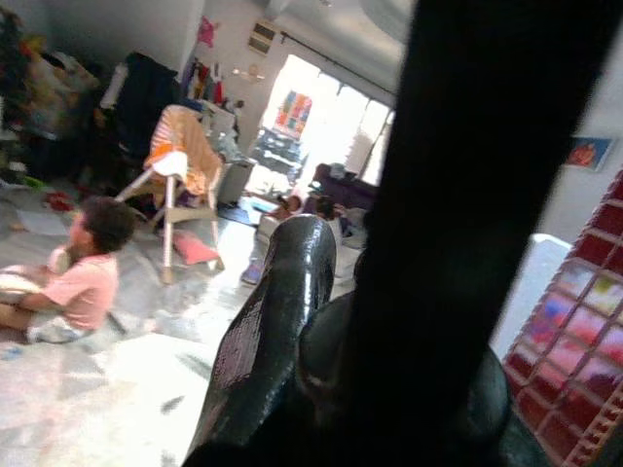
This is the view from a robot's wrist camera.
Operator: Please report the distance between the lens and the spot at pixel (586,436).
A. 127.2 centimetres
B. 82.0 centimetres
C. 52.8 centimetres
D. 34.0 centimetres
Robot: C
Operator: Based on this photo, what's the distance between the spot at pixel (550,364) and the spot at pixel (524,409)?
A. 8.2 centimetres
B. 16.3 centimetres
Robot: A
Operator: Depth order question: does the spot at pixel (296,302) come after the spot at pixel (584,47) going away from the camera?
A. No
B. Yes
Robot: B
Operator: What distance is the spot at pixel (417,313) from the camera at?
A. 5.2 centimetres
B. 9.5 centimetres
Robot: A
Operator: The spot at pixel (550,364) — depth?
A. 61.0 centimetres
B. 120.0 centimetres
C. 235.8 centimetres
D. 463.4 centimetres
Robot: A
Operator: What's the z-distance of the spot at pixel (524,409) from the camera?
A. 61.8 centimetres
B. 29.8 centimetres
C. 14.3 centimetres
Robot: A
